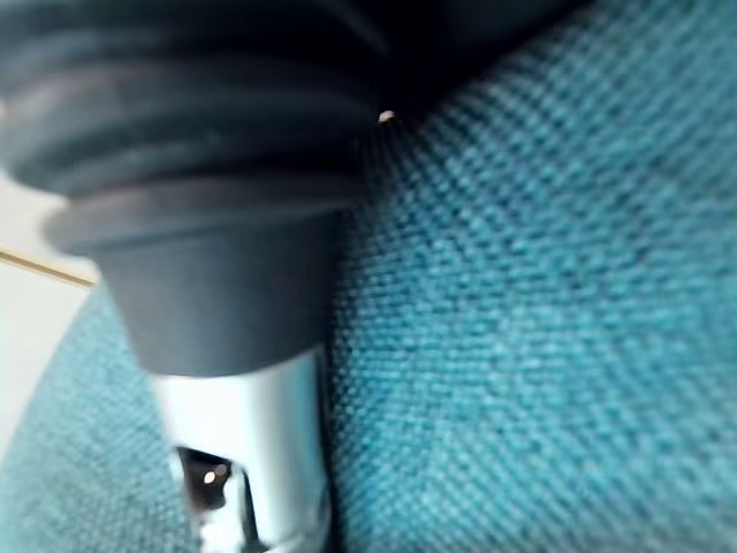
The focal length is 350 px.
What distance is the weave at pixel 518,288 from the camera at (cm)? It may not be in the frame, in which case answer N/A. -> approximately 5.4 centimetres
Tell me the distance from the viewpoint to point 580,22. [cm] -> approximately 5.4 centimetres
